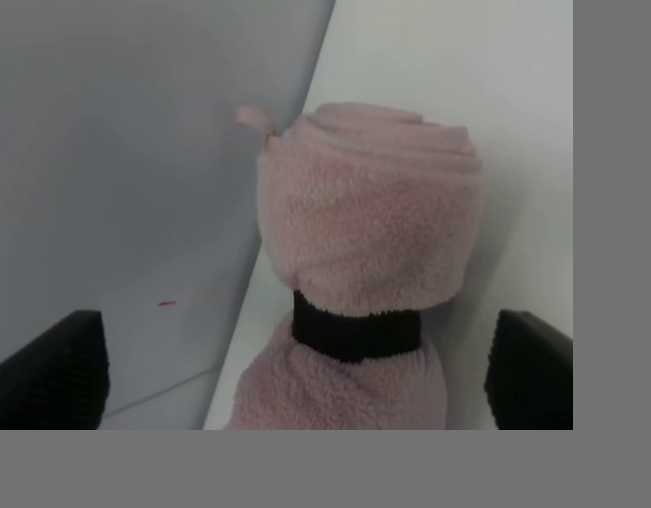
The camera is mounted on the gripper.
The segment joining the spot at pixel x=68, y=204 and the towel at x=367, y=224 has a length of 130 mm.
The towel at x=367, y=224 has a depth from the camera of 205 mm.
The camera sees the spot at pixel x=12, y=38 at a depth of 184 mm.
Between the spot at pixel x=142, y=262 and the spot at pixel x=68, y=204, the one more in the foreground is the spot at pixel x=68, y=204.
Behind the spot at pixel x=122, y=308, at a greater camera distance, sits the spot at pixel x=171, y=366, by 62 mm.
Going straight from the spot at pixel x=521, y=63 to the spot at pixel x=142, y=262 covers 206 mm.
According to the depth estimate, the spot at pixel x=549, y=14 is 218 mm from the camera.
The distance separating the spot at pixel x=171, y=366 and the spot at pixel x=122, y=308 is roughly 80 mm.
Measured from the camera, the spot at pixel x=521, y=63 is 228 mm away.
